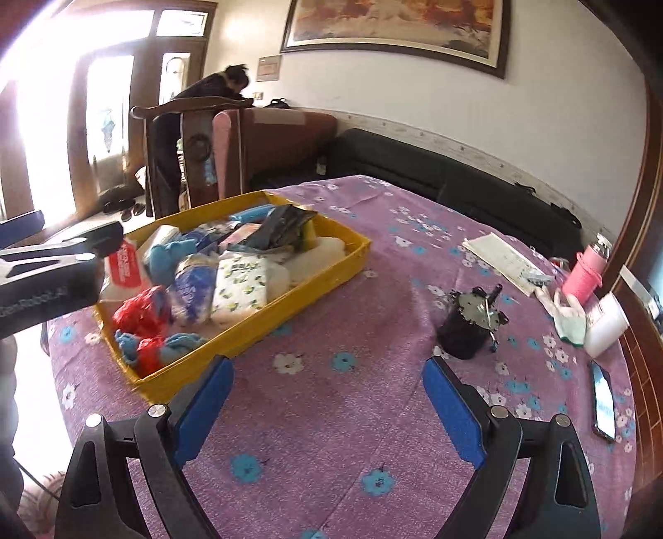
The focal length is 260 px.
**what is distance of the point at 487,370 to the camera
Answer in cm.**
That's 23.9 centimetres.

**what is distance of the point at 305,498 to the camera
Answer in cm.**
That's 12.9 centimetres.

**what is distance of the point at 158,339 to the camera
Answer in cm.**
That's 16.7 centimetres.

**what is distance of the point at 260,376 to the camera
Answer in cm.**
That's 20.3 centimetres.

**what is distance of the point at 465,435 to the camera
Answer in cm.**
That's 6.6 centimetres.

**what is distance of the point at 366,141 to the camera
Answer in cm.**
That's 151.8 centimetres.

